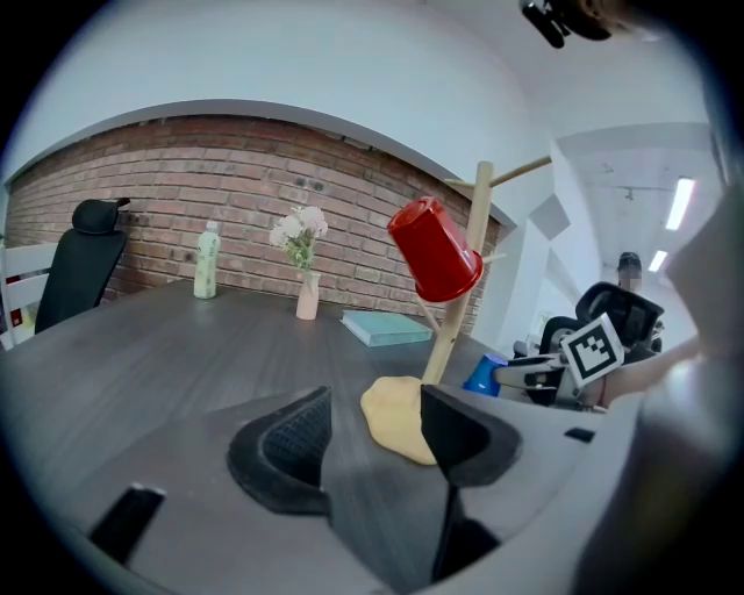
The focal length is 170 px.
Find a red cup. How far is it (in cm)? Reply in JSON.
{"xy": [445, 267], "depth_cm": 13.7}
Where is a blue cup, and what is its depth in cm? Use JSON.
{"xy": [481, 381], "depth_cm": 25.0}
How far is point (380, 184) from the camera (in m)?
0.666
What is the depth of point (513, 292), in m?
0.833
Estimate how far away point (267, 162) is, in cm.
50.6
